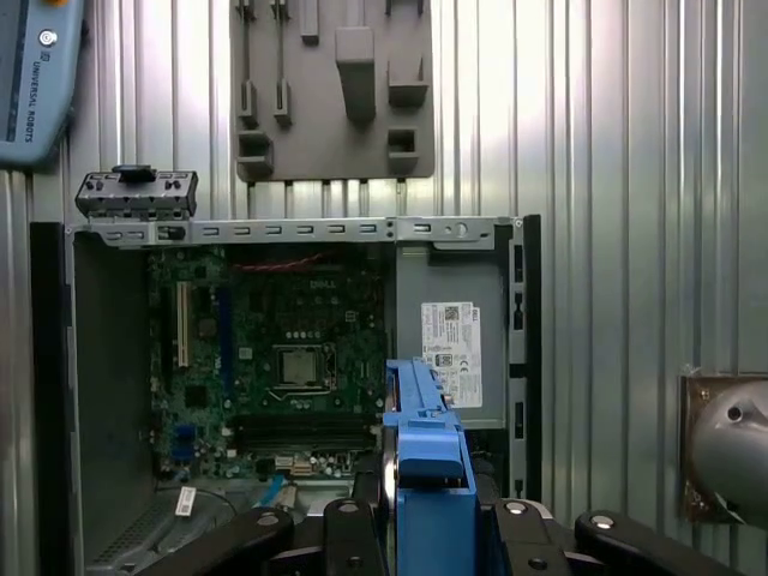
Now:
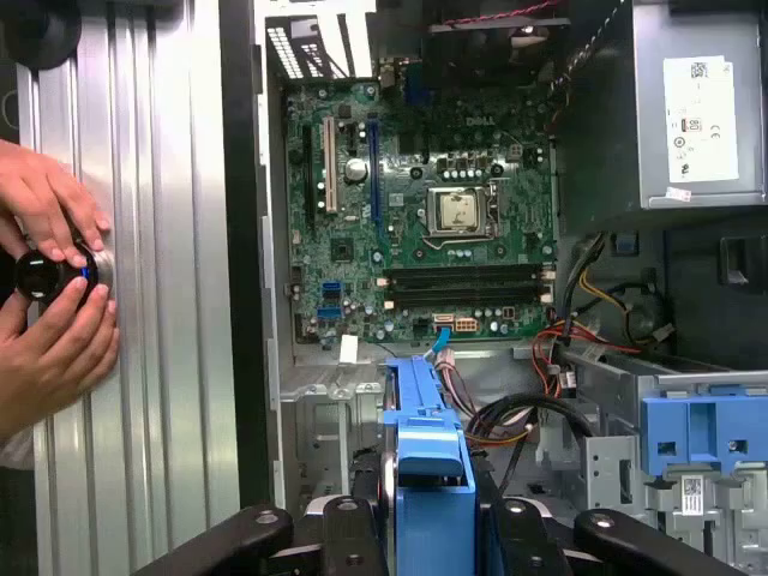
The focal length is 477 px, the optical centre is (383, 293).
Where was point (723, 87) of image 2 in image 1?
[471, 329]
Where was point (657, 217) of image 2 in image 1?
hidden
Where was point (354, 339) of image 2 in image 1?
[191, 491]
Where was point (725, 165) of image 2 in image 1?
[472, 395]
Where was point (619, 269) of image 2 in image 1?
hidden
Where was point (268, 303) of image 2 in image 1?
[73, 506]
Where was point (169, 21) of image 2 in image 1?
[46, 176]
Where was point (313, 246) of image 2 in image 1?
[170, 392]
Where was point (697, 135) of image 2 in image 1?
[449, 368]
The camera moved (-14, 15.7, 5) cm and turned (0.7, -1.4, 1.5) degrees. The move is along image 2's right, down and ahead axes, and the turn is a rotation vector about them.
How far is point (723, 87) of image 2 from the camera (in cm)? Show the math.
Match in image 1: (471, 329)
Lens distortion: small
Corrected for the turn = (471, 329) rotated by (-0.7, 1.4, -1.5) degrees = (484, 333)
Shift in y = 333 - 87 = 246 px
Pixels from centre = 333 - 293 = 40 px
Depth = (focal length · move down - pixels from centre · move ahead) / shift = (477 · 15.7 - 40 · 5) / 246 = (7488.9 - 200) / 246 = 7288.9 / 246 = 29.6 cm
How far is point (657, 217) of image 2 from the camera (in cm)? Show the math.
Match in image 1: hidden, so can't triangulate
Estimated depth ≈ 33.6 cm
